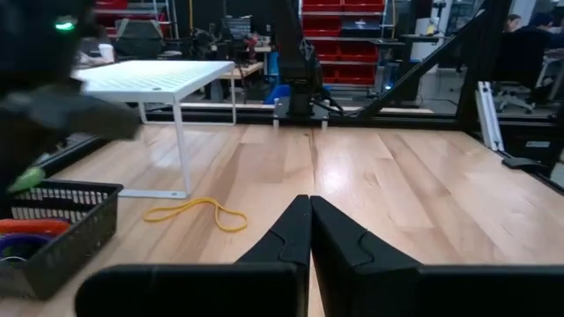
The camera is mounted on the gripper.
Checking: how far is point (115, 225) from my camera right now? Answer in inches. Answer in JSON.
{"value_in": 11.6}
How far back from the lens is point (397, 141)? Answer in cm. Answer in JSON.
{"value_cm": 56.6}
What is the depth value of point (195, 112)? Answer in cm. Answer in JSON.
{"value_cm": 68.0}
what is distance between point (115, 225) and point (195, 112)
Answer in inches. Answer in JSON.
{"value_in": 16.9}
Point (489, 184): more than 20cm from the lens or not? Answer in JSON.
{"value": true}
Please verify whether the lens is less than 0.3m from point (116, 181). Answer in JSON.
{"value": false}
